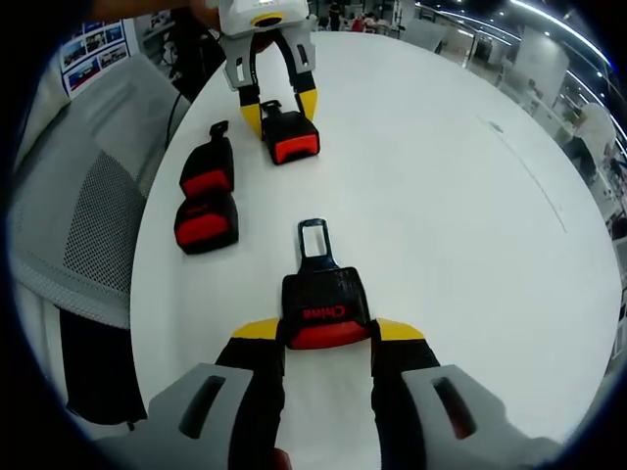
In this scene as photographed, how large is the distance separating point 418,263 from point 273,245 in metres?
0.12

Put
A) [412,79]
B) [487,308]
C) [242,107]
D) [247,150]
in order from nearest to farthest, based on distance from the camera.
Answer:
[487,308], [242,107], [247,150], [412,79]

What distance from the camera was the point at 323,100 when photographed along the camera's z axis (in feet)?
0.96

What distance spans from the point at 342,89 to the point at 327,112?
9.7 cm

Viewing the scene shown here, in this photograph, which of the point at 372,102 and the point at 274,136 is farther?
the point at 372,102

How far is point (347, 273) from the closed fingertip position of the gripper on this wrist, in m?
0.04

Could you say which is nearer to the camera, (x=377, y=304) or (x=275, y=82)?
(x=377, y=304)

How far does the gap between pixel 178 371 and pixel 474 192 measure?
13.99 inches

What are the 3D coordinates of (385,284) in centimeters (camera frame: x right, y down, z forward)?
(5.0, 3.7, 14.9)

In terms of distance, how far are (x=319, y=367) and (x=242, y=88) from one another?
255mm

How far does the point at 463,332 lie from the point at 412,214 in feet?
0.38

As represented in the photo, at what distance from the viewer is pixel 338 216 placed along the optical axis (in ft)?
0.59

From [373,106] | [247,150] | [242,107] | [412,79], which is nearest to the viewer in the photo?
[242,107]

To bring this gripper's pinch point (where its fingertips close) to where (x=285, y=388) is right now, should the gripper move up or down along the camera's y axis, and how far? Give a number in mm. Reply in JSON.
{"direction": "down", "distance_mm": 40}

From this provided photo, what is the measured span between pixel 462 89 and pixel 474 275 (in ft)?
1.94

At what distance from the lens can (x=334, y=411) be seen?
10.1 centimetres

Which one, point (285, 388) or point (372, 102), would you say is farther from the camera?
point (372, 102)

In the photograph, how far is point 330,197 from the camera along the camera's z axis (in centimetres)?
19.2

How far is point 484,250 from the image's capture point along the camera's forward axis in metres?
0.16

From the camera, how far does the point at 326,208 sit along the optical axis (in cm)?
18.5

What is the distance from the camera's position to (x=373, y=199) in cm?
19.1

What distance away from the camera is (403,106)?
29.5cm

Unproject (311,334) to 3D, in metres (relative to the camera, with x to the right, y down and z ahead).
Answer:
(-0.005, 0.056, 0.109)

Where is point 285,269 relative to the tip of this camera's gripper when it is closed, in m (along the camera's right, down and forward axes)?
(-0.030, -0.036, 0.029)

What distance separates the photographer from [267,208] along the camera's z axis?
186 mm

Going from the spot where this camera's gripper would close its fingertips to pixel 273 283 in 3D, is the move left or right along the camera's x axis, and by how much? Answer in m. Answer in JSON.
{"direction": "left", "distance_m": 0.038}

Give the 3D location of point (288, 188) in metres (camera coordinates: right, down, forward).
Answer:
(-0.030, -0.046, 0.198)
